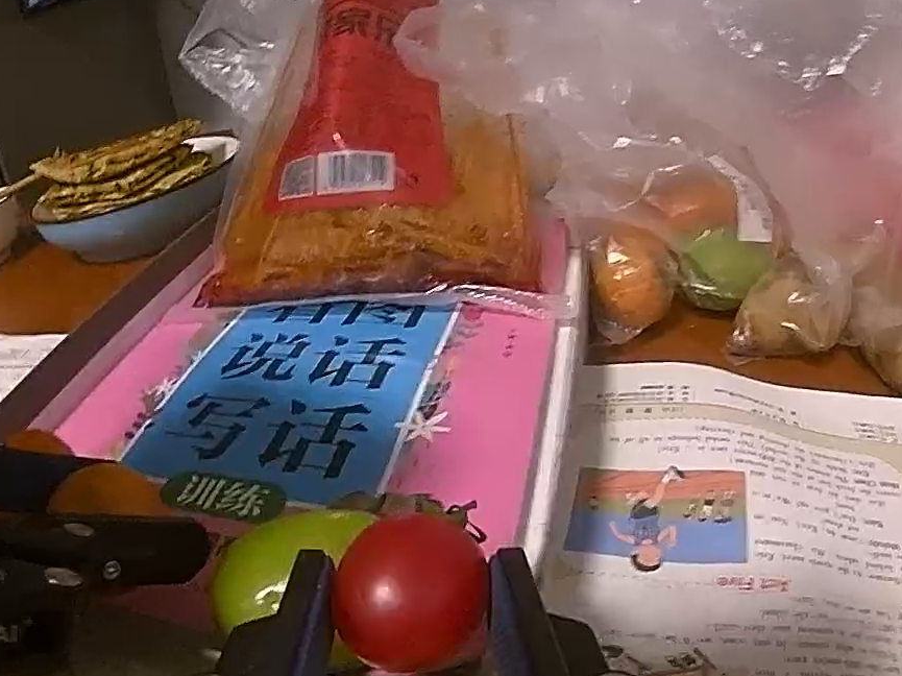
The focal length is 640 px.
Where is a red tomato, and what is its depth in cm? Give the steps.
Pixel: (412, 588)
Opposite edges: (410, 514), (410, 672)
Size in the image = 672 - 514 = 158 px
True size: about 2.8 cm
Depth = focal length * true size / size in the image = 640 * 2.8 / 158 = 11.3 cm
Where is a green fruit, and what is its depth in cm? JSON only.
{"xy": [250, 579], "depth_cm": 14.4}
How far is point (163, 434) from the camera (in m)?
0.25
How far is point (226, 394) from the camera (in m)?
0.27
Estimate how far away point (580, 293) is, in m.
0.25
